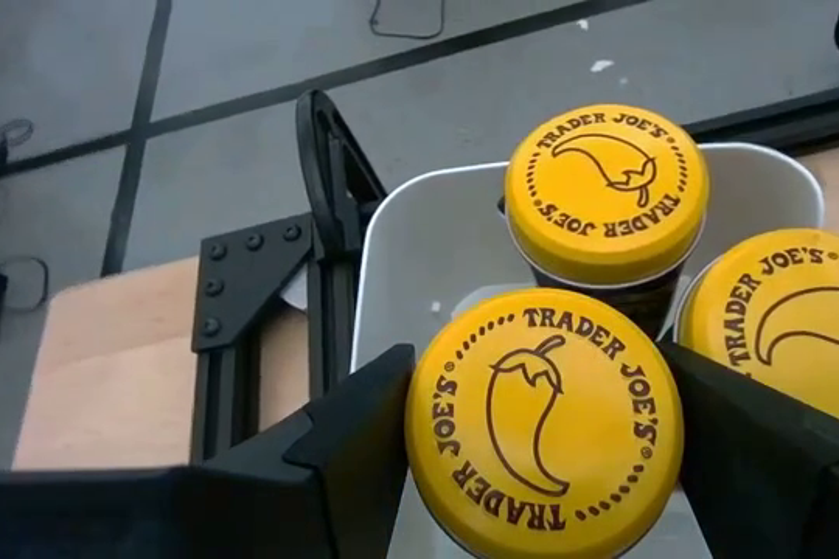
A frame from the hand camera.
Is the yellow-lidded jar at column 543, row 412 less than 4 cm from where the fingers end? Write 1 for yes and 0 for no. 1
